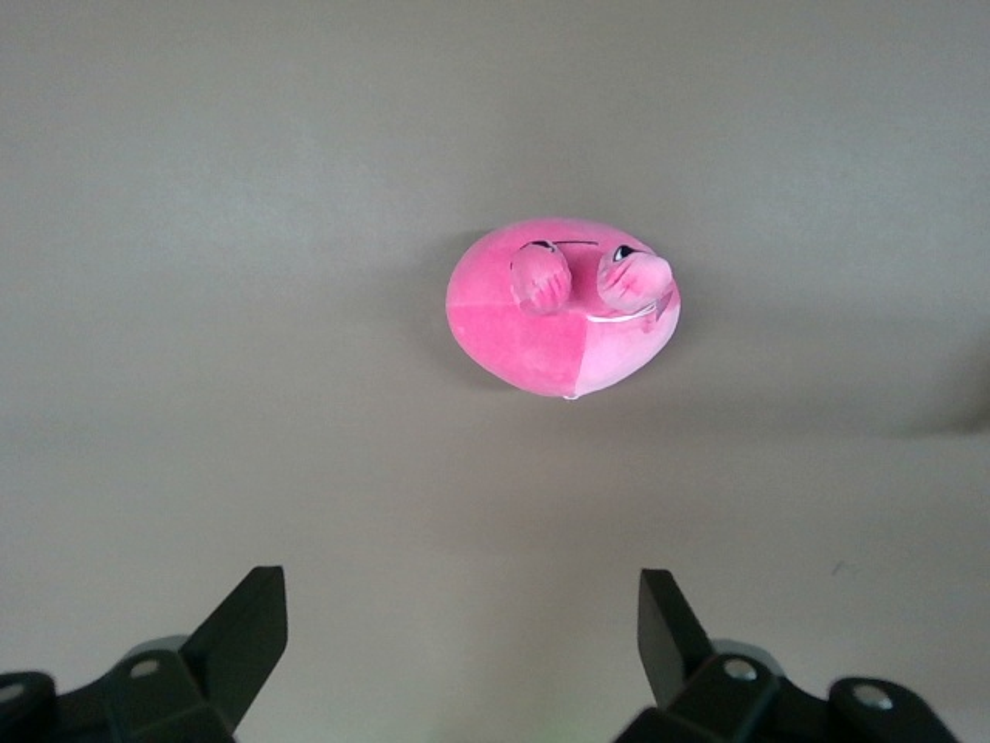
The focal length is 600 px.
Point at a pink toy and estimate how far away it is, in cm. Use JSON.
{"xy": [562, 305], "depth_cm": 39.6}
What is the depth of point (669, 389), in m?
0.590
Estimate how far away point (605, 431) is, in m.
0.598
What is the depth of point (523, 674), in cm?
65.3
